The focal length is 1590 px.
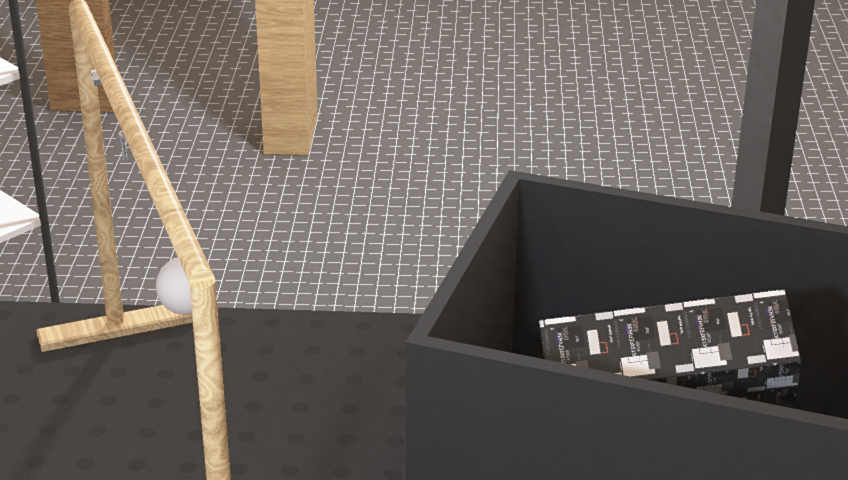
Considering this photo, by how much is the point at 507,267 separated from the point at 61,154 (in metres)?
2.611

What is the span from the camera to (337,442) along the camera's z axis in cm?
151.8

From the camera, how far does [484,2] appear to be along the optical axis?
474.8 centimetres

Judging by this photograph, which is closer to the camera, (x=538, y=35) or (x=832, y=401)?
(x=832, y=401)

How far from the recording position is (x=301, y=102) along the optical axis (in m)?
3.850

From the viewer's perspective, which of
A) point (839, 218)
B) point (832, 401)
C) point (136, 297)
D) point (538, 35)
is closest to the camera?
point (832, 401)

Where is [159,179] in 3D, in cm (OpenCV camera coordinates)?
(-19.8, -4.5, 118.9)

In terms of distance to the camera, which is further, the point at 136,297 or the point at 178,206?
the point at 136,297

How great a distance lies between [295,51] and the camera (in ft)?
12.402

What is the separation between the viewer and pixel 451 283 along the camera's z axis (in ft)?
4.423

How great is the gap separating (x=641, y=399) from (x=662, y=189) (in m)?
2.610

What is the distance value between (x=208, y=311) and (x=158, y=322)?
59.5 cm

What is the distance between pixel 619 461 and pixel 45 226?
1.991 metres

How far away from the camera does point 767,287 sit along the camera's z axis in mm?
1474

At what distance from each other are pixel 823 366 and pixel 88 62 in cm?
75.1

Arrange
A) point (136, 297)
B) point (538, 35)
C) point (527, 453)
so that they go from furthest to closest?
point (538, 35)
point (136, 297)
point (527, 453)

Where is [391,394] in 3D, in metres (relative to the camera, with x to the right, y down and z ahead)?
(-0.032, 0.154, 1.582)

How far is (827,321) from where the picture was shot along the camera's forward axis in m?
1.472

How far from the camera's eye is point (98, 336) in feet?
5.423

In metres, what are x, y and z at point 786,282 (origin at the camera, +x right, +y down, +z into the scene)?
(0.334, 0.039, 1.465)

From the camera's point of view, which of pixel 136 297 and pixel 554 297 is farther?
pixel 136 297

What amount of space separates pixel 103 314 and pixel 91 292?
174.6 cm

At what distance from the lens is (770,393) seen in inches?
53.30
